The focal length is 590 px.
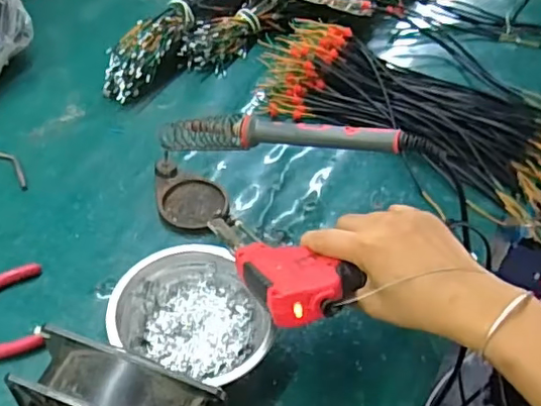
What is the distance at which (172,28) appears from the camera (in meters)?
0.691

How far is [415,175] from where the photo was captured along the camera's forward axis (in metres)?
0.621

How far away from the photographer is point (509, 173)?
0.616 m

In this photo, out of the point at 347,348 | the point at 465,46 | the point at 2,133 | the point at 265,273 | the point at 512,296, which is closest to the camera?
the point at 512,296

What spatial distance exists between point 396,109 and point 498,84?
164mm

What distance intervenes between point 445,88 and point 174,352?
425 mm

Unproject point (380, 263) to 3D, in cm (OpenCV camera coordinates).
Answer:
(7.2, 3.9, 39.1)

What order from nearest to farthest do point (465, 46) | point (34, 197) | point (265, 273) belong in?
point (265, 273) → point (34, 197) → point (465, 46)

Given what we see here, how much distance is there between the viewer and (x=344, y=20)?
0.808m

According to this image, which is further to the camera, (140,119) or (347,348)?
(140,119)

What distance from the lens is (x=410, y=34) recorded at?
79.0 centimetres

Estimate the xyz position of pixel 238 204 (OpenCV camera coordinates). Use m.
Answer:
(-0.032, 0.002, 0.582)

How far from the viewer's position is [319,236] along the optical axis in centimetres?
43.1

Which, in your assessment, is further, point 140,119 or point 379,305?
point 140,119

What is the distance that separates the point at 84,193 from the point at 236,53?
28.3 cm

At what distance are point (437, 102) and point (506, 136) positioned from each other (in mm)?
79

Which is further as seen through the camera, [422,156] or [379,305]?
[422,156]

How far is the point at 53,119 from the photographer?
0.653 metres

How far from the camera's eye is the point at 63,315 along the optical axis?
0.484m

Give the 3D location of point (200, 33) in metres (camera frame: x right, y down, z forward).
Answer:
(-0.087, -0.210, 0.726)

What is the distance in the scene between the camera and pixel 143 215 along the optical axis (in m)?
0.564

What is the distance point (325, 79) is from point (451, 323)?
1.213ft

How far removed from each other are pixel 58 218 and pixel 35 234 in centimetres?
2.6
